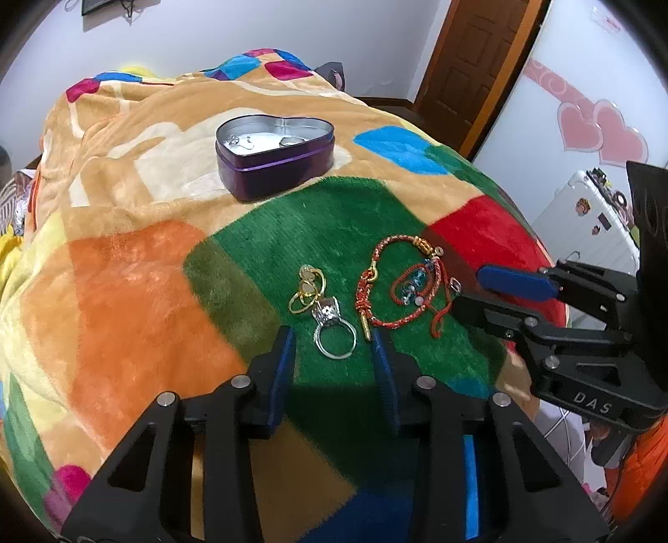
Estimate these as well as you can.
Weighing pixel (357, 425) against pixel (235, 104) for camera distance, the nearer is pixel (357, 425).
The distance from the camera to pixel (504, 178) is 92.5 cm.
The camera is separated from pixel (172, 181) by 17.4 cm.
Taking depth into account, pixel (132, 360) and pixel (235, 104) are 29.1 cm apart.
The distance from the camera to pixel (404, 72) is 155.6 cm.
